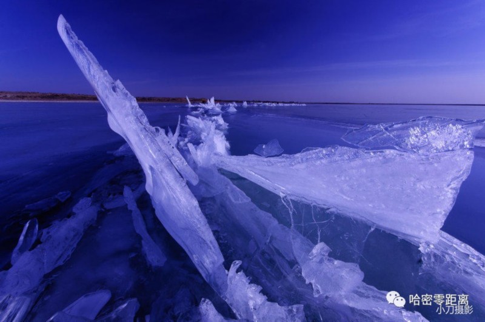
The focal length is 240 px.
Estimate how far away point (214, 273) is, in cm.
55.7
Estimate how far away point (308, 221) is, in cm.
75.7
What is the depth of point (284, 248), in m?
0.659
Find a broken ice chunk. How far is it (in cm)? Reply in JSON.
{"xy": [154, 163], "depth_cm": 62.6}
